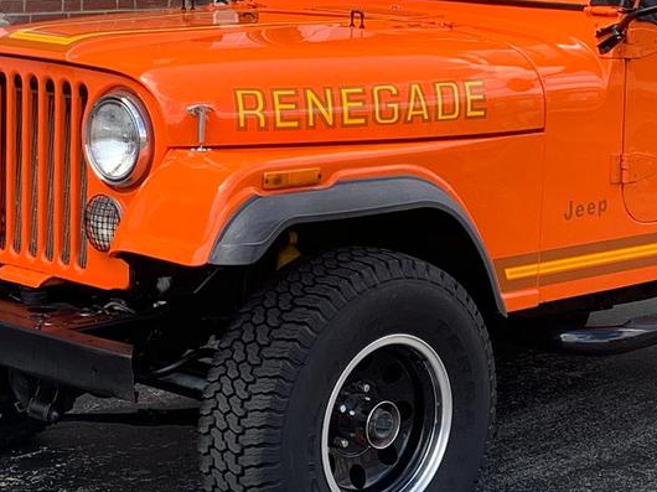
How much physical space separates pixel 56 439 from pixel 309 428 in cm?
171

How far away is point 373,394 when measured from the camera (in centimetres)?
455

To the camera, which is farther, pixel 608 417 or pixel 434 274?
pixel 608 417

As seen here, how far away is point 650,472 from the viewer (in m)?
5.46

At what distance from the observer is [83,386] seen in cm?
432

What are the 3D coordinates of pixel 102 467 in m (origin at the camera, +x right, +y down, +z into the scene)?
(-0.68, 0.66, 5.49)

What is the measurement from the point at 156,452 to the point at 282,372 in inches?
59.6

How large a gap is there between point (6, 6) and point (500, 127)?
16.7 feet

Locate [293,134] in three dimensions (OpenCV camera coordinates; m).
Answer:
(-0.09, -0.27, 4.39)

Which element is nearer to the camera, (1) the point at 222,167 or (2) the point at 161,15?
(1) the point at 222,167

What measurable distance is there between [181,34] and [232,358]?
103 centimetres

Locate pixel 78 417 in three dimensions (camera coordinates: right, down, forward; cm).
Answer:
(-69, 47, 504)

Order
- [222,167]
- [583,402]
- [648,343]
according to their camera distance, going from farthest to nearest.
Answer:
[583,402] → [648,343] → [222,167]

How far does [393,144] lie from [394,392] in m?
0.63

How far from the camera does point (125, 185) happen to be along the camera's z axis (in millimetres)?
4352

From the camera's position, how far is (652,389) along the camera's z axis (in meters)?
6.40

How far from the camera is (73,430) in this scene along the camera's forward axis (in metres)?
5.87

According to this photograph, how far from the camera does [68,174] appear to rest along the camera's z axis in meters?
4.55

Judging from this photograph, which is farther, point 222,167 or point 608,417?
point 608,417

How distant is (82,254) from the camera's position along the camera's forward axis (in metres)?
4.53

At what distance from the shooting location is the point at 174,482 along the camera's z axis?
211 inches

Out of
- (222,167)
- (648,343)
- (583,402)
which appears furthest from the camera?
(583,402)

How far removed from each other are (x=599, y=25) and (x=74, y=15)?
508cm
